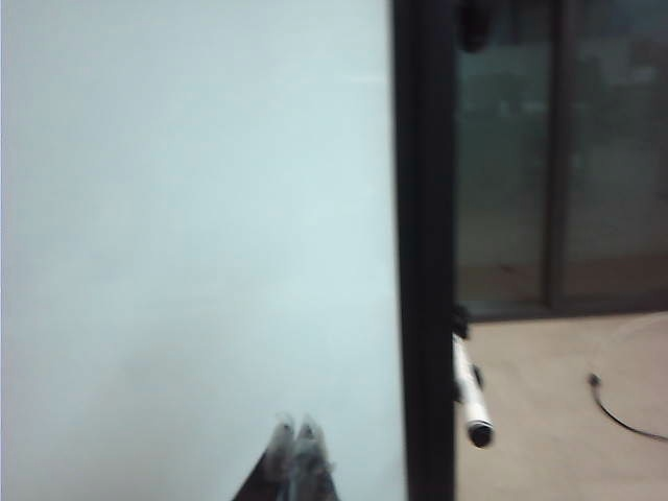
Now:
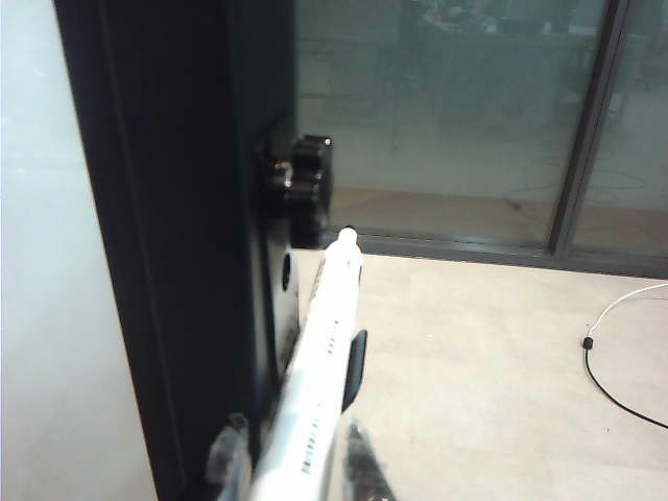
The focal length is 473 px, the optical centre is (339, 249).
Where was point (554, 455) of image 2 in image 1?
[584, 482]
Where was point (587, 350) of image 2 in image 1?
[594, 386]
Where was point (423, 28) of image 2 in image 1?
hidden
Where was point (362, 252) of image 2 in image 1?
hidden
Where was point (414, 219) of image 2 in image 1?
hidden
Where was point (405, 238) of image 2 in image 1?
hidden
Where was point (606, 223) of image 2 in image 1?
[589, 271]
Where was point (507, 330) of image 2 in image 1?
[522, 379]
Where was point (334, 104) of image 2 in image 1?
hidden
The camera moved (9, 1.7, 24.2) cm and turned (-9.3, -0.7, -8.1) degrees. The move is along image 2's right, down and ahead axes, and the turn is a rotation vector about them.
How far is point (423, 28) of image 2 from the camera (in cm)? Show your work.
Match in image 1: hidden, so can't triangulate
Depth ≈ 161.9 cm
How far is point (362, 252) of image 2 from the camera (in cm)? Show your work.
Match in image 1: hidden, so can't triangulate
Depth ≈ 202.5 cm
